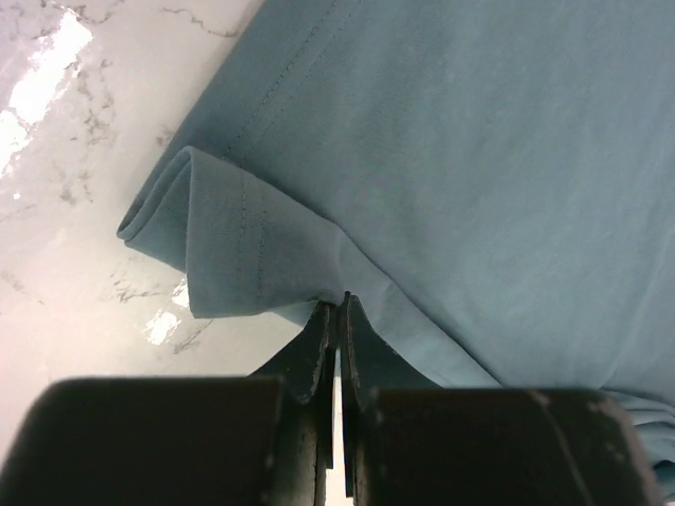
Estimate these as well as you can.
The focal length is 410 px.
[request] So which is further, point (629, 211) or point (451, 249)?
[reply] point (629, 211)
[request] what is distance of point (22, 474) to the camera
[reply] approximately 3.0cm
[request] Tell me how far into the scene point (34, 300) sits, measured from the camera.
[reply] approximately 13.7cm
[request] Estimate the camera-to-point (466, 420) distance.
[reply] approximately 3.2cm
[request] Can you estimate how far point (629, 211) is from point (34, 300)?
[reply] approximately 28.4cm
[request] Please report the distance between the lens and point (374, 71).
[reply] approximately 14.5cm
